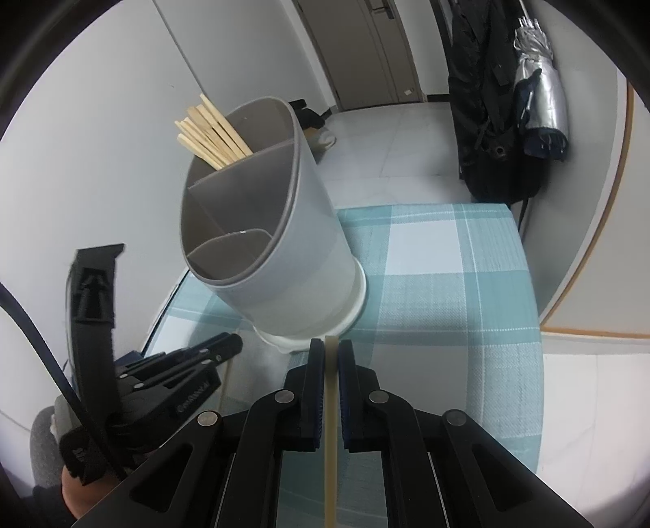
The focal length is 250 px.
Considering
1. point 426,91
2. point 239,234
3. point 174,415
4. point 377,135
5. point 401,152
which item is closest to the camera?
point 174,415

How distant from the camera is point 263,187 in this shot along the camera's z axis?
156 millimetres

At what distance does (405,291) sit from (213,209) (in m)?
0.177

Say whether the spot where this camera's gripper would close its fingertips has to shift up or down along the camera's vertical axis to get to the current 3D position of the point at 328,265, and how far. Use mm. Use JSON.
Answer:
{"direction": "up", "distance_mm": 47}

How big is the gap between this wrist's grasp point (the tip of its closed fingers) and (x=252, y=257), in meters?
0.075

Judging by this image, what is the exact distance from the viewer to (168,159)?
84.8 cm

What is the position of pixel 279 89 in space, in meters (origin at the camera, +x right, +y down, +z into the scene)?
(-0.391, -1.435, 1.431)

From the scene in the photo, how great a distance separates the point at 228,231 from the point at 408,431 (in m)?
0.193

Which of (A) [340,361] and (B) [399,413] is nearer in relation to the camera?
(B) [399,413]

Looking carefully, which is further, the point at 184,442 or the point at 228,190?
the point at 228,190

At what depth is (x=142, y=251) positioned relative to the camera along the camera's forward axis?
82.4 cm

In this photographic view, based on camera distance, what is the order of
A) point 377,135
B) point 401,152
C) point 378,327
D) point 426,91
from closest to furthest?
point 378,327, point 401,152, point 377,135, point 426,91

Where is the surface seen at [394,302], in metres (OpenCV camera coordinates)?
(0.054, 0.018, 0.213)

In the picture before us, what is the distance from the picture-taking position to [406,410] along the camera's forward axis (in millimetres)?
70

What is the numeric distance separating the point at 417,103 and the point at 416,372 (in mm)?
2419

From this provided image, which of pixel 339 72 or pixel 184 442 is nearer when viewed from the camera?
pixel 184 442

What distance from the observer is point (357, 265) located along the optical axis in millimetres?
215

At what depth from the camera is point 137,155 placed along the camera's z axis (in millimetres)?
704

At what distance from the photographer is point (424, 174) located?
103.5 centimetres

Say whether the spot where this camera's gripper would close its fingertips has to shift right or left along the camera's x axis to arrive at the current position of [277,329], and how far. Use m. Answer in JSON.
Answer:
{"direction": "left", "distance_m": 0.042}

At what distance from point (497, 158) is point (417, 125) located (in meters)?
1.475

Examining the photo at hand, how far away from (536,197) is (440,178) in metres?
0.691

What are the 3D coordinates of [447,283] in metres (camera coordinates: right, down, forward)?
(0.101, 0.001, 0.205)

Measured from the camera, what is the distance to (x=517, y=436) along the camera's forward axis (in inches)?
4.37

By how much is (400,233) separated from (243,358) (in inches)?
8.19

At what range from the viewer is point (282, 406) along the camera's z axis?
0.236 feet

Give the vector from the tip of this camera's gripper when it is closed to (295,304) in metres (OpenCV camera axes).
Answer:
(-0.025, -0.021, 0.033)
